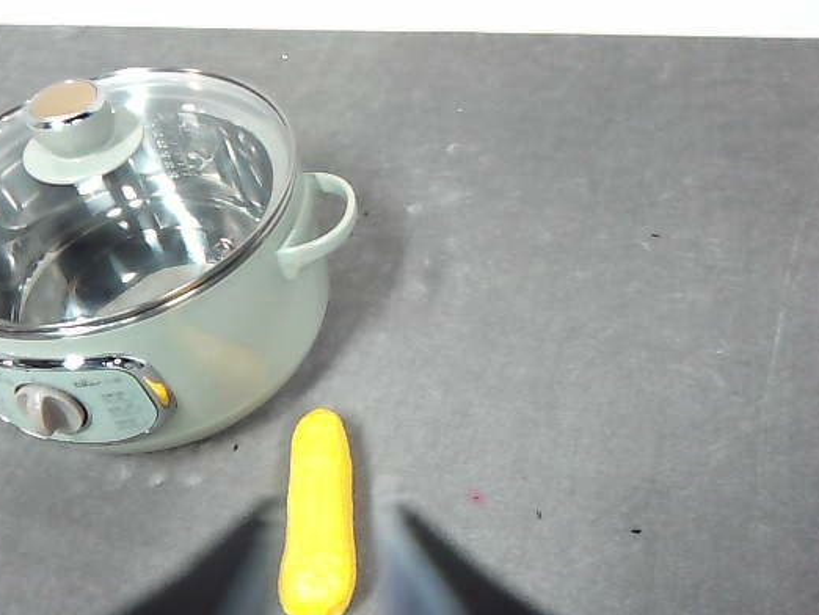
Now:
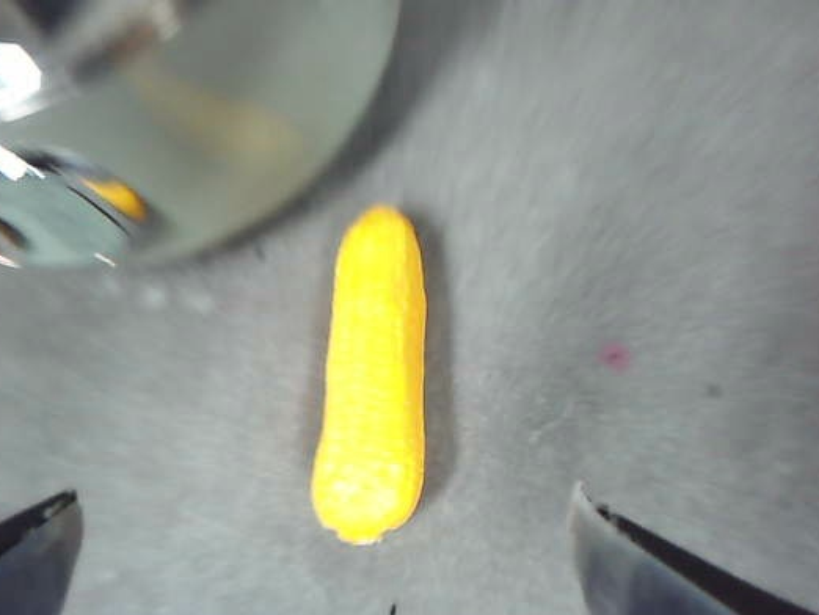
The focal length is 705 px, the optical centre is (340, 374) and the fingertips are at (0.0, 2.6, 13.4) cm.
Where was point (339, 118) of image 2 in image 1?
[291, 358]
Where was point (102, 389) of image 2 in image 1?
[113, 547]
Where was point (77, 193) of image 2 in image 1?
[137, 381]
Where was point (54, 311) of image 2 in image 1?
[76, 492]
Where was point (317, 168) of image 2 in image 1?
[277, 388]
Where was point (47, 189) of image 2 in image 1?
[118, 377]
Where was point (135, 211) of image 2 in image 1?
[166, 400]
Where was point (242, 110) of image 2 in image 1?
[233, 349]
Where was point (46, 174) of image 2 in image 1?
[119, 368]
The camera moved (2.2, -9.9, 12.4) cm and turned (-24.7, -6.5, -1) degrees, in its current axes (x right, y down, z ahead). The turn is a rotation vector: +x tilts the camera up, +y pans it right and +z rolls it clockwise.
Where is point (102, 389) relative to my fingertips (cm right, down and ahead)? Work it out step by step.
In image 1: (113, 547)
Lens distortion: small
Without the rotation = (113, 547) rotated by (24.7, 6.5, 1) degrees = (201, 234)
Disparity in y = 234 − 389 = -155 px
Pixels from centre = 234 − 374 = -140 px
Depth = (focal length × move down − pixels from centre × move ahead) / disparity = (705 × (-9.9) − (-140) × 12.4) / (-155) = (-6979.5 − (-1736)) / (-155) = -5243.5 / (-155) = 33.8 cm
Right of the camera = (x − centre x) × depth / focal length = (102 − 340) × 33.8 / 705 = -11.4 cm
Down from the camera = (y − centre y) × depth / focal length = (389 − 374) × 33.8 / 705 = 0.7 cm
Offset = (right, down, depth) − fingertips = (-11.4, 0.7, 33.8) − (0.0, 2.6, 13.4) = (-11.4, -1.9, 20.4) cm
Between the fingers? no
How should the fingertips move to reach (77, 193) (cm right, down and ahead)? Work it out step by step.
In image 1: (137, 381)
Lens distortion: small
Without the rotation = (137, 381) rotated by (24.7, 6.5, 1) degrees = (210, 59)
Disparity in y = 59 − 193 = -134 px
Pixels from centre = 59 − 374 = -315 px
Depth = (focal length × move down − pixels from centre × move ahead) / disparity = (705 × (-9.9) − (-315) × 12.4) / (-134) = (-6979.5 − (-3906)) / (-134) = -3073.5 / (-134) = 22.9 cm
Right of the camera = (x − centre x) × depth / focal length = (77 − 340) × 22.9 / 705 = -8.5 cm
Down from the camera = (y − centre y) × depth / focal length = (193 − 374) × 22.9 / 705 = -5.9 cm
Offset = (right, down, depth) − fingertips = (-8.5, -5.9, 22.9) − (0.0, 2.6, 13.4) = (-8.5, -8.5, 9.5) cm
Between the fingers? no
